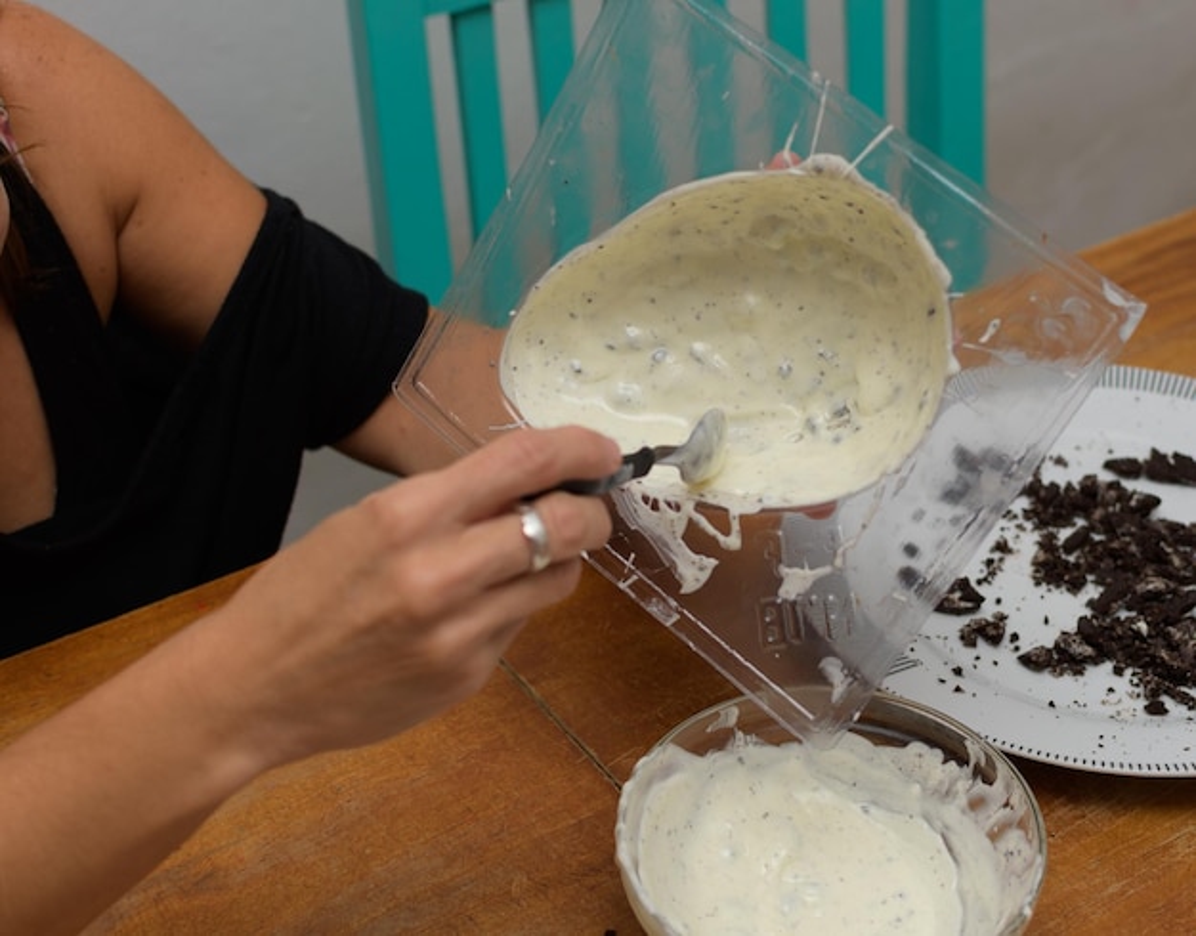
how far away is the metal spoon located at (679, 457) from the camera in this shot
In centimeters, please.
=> About 82.5 cm.
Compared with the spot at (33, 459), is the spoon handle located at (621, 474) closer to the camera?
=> Yes.
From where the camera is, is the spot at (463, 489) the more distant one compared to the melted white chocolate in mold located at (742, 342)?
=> No.
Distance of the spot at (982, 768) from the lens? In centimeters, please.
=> About 84.1 cm.
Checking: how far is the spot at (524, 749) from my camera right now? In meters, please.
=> About 0.913 m.
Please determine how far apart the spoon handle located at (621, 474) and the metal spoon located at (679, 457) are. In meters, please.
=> About 0.060 m.
